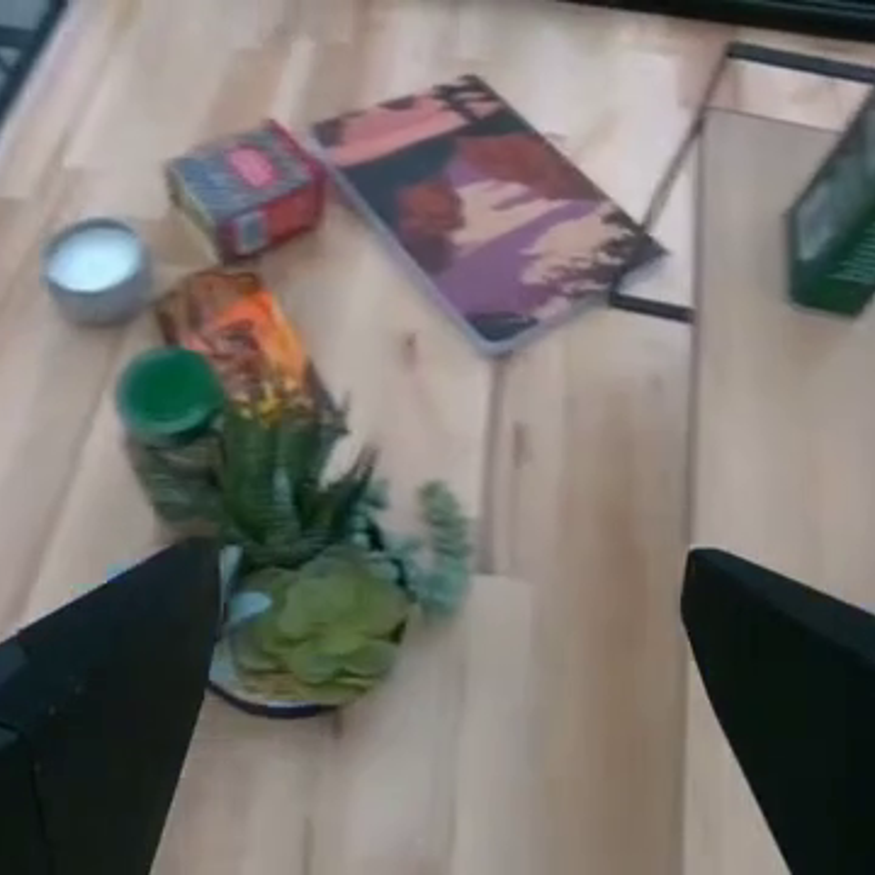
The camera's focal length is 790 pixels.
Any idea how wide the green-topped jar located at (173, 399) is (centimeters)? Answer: Approx. 3.9 cm.
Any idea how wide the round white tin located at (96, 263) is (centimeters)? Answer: Approx. 6.0 cm.
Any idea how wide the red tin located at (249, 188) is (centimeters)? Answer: Approx. 8.5 cm.
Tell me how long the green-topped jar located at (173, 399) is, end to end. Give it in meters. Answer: Approx. 0.080 m.
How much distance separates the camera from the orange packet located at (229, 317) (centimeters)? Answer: Approx. 45.8 cm.
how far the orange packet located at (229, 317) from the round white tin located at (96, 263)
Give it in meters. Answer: Approx. 0.086 m.
